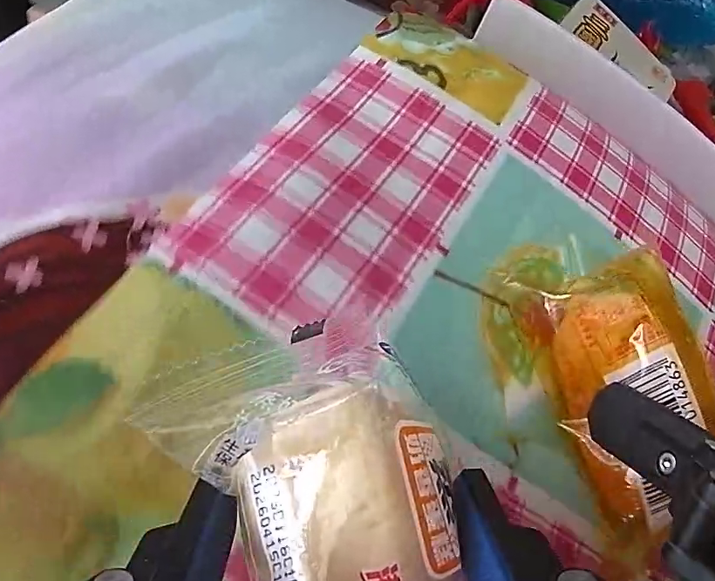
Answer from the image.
range to point (210, 312) = 152 mm
pale steamed cake packet (x, y) = (355, 573)
point (399, 401) camera depth = 99 mm
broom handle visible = no
